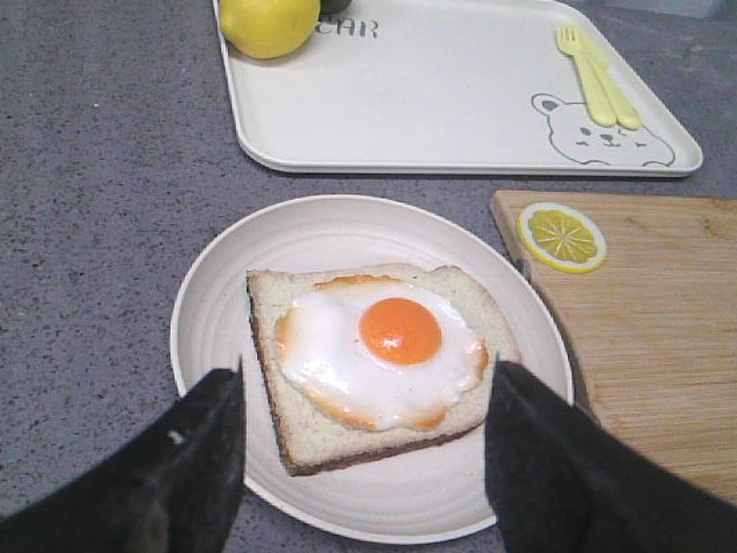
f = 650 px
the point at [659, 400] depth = 0.35 metres
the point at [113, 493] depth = 0.08 metres
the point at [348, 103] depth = 0.49 metres
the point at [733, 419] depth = 0.36 metres
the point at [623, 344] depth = 0.38 metres
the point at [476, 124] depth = 0.52 metres
